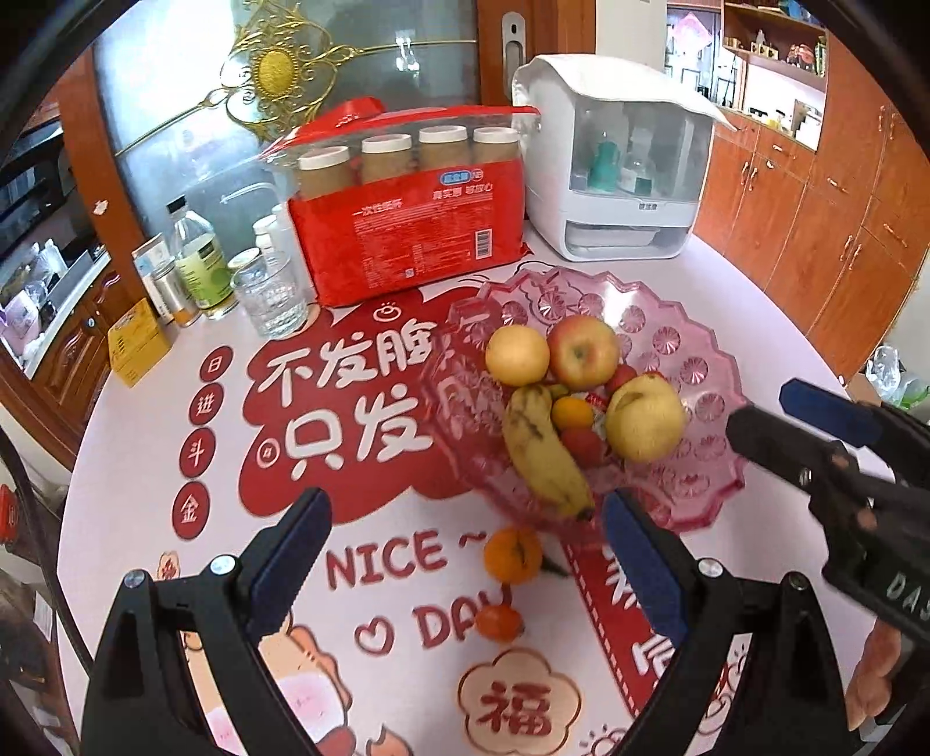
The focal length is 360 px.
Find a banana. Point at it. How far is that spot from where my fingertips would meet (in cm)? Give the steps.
Where the fingertips would meet: at (462, 487), depth: about 13.1 cm
Banana: at (544, 463), depth: about 21.4 cm
Ahead = object depth - fingertip depth = 21.4 - 13.1 = 8.3 cm
Right of the fingertips: about 5.0 cm
Down from the fingertips: about 0.8 cm
Distance = sqrt(ahead^2 + right^2 + down^2) = sqrt(8.3^2 + 5.0^2 + 0.8^2) = 9.7 cm
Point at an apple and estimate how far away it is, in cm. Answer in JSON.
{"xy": [582, 342], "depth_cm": 28.6}
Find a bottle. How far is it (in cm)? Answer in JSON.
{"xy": [192, 242], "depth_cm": 36.1}
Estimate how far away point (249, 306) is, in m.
0.38
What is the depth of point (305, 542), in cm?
9.0
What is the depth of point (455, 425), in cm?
24.4
